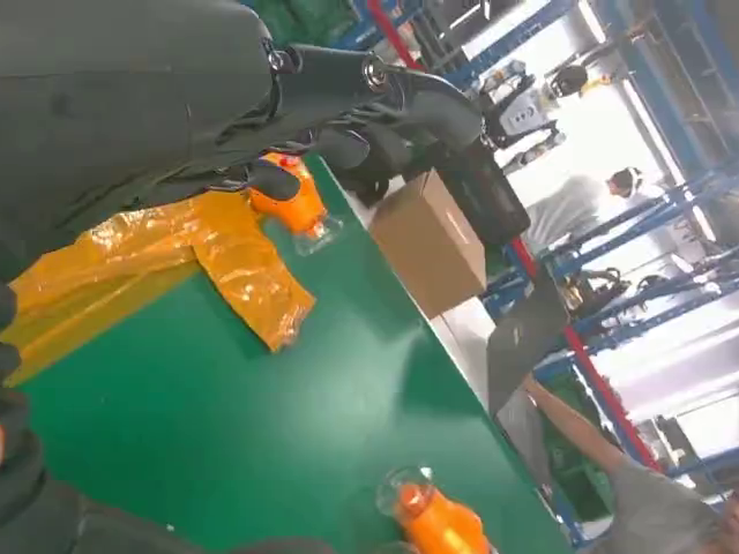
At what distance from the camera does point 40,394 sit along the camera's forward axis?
0.27m

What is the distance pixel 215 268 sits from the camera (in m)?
0.45

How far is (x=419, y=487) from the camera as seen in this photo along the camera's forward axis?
1.627 feet

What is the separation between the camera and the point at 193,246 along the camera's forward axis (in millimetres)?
442

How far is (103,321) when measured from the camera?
333 millimetres

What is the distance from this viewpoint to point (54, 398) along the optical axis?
278 mm

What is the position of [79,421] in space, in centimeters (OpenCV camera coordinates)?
(-16.8, 8.4, 28.3)

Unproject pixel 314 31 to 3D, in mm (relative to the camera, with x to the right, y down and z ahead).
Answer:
(-298, -1329, 2698)

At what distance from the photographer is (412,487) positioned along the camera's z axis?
49.8 cm

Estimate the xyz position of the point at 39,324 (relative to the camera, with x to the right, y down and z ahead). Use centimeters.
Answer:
(-19.7, 2.9, 29.2)

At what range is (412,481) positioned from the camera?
503mm

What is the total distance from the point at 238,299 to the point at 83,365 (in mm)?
170

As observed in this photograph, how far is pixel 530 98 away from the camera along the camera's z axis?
3.54m
